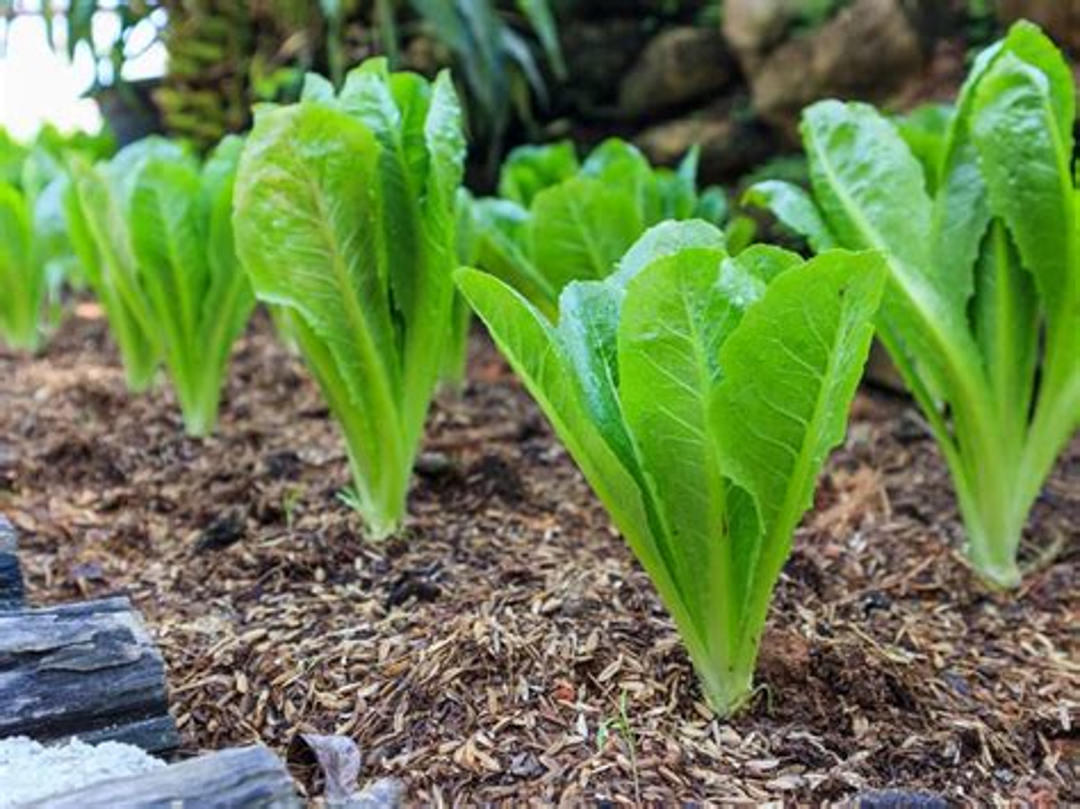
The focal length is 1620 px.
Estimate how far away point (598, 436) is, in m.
0.68
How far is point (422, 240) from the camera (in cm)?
84.9
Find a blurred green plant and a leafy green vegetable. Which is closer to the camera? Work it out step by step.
Blurred green plant: pixel (165, 265), depth ≈ 102.9 cm
Leafy green vegetable: pixel (700, 413), depth ≈ 67.3 cm
Depths: 67.3 < 102.9
Closer to the camera: leafy green vegetable
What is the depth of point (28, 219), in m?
1.20
